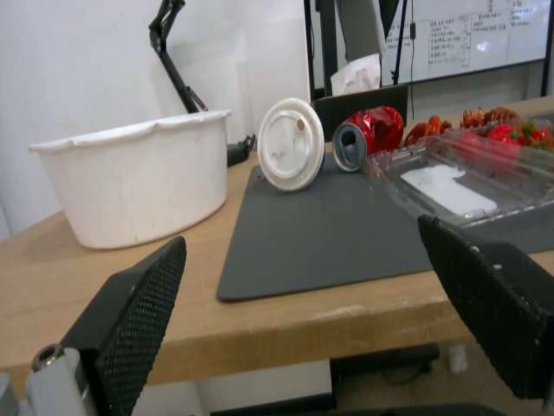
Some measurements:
Q: I need the width of the cup.
(A) 5 cm
(B) 9 cm
A: B
Q: If you stretched a string from the bowl straight to the cup, how long would it be?
(A) 18 cm
(B) 5 cm
(C) 10 cm
A: A
